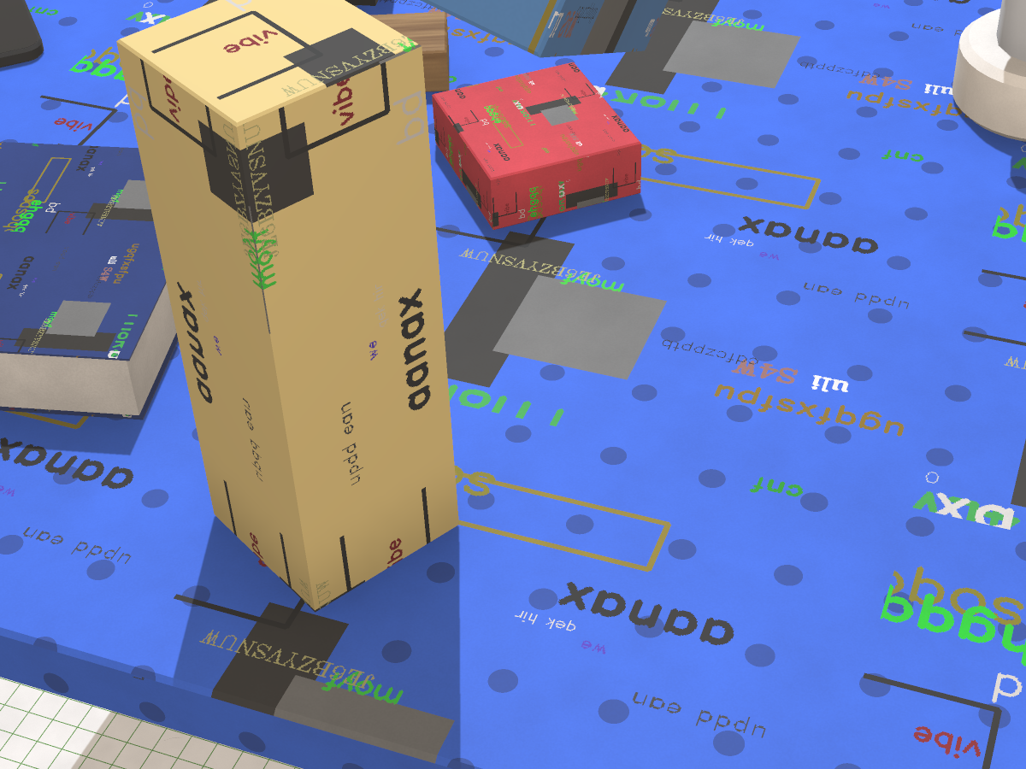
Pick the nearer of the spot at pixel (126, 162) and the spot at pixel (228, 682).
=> the spot at pixel (228, 682)
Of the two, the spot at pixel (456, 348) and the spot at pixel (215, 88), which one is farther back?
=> the spot at pixel (456, 348)
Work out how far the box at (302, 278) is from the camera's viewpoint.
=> approx. 54.0 cm
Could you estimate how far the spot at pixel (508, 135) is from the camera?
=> approx. 81.4 cm
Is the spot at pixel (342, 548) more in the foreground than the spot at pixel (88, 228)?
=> yes
